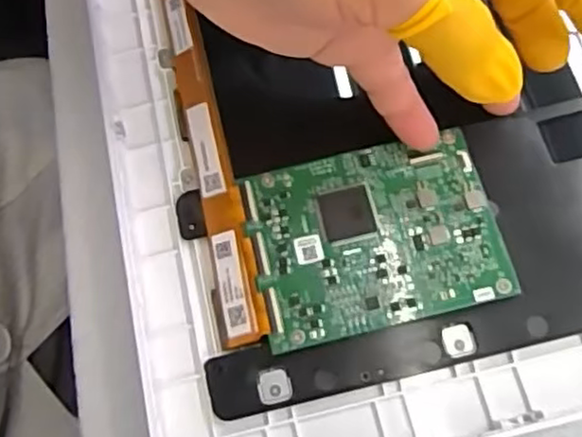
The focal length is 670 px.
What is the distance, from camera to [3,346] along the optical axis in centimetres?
36.9

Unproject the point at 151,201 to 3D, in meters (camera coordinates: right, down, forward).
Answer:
(-0.058, -0.008, 0.279)

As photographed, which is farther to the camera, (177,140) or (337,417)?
(177,140)

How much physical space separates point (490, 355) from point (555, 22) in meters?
0.124

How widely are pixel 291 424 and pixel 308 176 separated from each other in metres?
0.093

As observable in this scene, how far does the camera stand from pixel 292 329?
25.5cm

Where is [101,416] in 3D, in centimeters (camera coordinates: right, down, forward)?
(-7.1, 7.3, 26.1)

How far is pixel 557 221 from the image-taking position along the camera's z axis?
0.267 m

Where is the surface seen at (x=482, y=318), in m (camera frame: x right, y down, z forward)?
(0.071, 0.036, 0.257)

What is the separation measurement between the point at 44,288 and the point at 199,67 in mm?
231

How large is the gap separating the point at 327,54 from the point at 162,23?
10.4 cm

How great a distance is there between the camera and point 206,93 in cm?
28.1

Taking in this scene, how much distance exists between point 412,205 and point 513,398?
0.256 ft

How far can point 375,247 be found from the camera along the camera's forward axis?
0.261 m

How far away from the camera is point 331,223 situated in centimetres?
26.5

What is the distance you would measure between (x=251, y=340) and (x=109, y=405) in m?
0.059

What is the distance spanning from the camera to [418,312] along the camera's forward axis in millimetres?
255

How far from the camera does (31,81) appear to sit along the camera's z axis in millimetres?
471

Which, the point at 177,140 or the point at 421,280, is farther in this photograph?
the point at 177,140

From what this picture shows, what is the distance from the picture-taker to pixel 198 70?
0.935 ft
